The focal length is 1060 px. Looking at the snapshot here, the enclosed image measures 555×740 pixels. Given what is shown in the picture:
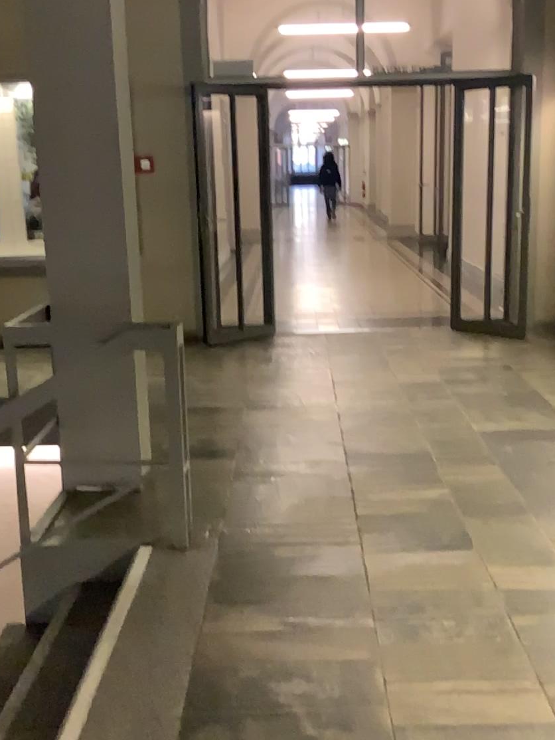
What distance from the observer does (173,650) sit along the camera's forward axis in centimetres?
329

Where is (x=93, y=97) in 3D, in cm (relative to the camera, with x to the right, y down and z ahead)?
(-80, -118, 468)

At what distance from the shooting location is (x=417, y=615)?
3.48 meters

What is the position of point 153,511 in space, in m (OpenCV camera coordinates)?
(-0.54, 0.62, 4.60)

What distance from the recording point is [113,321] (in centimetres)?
480

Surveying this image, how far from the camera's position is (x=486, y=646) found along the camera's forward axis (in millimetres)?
3255

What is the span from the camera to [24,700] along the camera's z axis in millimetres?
3289

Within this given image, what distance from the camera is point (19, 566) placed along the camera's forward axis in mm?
4369

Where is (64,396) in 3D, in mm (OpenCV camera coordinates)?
(-895, 113, 4464)

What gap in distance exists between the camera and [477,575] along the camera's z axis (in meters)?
3.80

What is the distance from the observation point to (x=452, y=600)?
3.59m

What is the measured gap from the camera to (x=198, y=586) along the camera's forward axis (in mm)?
3810
